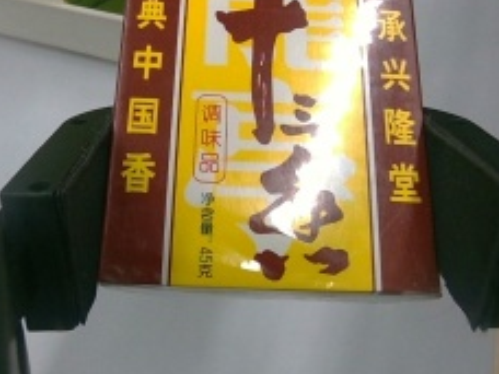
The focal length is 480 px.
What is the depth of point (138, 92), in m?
0.081
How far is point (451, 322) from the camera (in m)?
0.198
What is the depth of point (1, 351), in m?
0.044
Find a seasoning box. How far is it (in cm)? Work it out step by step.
Position in the image: (270, 184)
Edges: (117, 98), (419, 98)
Apparent size = 419 - 117 = 302 px
True size ≈ 5.3 cm
Depth = focal length × true size / apparent size = 480 × 5.3 / 302 = 8.4 cm
